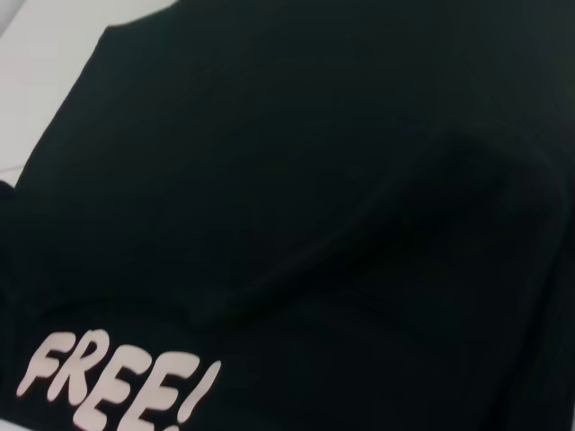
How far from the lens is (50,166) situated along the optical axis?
0.528 m

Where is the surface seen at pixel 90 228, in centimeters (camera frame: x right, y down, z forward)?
(-16.4, 0.9, 44.2)

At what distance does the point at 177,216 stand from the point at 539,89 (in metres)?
0.249

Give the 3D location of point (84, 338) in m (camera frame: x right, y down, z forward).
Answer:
(-0.138, 0.080, 0.364)

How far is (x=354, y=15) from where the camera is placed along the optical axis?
0.414 metres

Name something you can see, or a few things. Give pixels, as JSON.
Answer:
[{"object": "black shirt", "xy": [296, 180]}, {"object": "lettering", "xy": [118, 387]}]

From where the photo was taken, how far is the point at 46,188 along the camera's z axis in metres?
0.510

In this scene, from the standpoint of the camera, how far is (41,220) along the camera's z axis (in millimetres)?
484

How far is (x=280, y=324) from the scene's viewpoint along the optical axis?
0.293 meters

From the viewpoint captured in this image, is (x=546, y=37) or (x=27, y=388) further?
(x=27, y=388)

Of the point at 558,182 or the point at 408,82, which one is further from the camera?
the point at 408,82

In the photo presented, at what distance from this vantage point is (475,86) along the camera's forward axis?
323mm

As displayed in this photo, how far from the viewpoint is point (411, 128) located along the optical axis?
0.330 meters

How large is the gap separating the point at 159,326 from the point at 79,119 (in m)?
0.301

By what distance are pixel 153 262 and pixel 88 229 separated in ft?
0.305

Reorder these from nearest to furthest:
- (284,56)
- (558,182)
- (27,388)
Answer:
1. (558,182)
2. (27,388)
3. (284,56)

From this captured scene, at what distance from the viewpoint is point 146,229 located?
0.406 m

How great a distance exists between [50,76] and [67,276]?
343 mm
